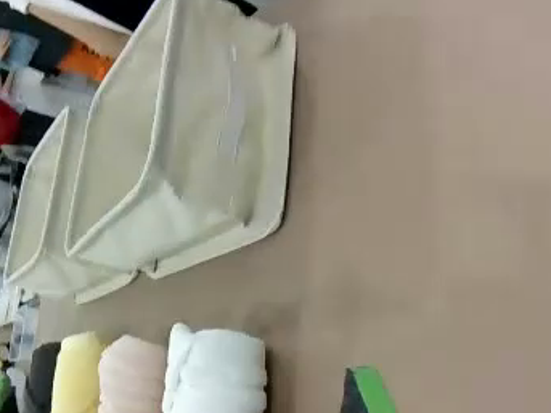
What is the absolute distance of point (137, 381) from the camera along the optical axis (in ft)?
1.832

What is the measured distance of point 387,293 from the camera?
1.253ft

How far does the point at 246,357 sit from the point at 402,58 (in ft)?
0.834

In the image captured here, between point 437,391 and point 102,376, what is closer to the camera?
point 437,391

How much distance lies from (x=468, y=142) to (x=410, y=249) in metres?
0.079

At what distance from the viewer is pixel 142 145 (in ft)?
2.396

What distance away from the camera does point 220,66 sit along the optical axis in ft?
1.649

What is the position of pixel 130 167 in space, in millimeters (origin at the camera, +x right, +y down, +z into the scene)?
(-181, -49, 715)

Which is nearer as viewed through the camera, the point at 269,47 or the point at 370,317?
the point at 370,317

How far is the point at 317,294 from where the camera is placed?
1.451ft

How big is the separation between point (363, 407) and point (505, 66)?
28.1cm

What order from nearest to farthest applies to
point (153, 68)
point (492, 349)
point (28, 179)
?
point (492, 349) → point (153, 68) → point (28, 179)

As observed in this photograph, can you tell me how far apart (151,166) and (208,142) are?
0.192ft

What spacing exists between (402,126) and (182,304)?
331 mm

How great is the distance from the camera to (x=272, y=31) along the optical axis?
563 millimetres

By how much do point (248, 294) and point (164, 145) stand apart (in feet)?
0.523

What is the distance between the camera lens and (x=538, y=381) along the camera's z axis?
0.892 feet

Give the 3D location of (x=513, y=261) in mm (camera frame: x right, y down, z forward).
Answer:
(133, 29, 307)

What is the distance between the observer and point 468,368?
1.023 ft

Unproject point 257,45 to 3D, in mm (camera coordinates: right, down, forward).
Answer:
(-15, -156, 553)

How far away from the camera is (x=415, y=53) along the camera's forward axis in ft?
1.362

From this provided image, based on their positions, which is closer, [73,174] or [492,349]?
[492,349]

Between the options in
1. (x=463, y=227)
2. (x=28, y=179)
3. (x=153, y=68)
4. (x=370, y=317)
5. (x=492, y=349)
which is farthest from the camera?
(x=28, y=179)
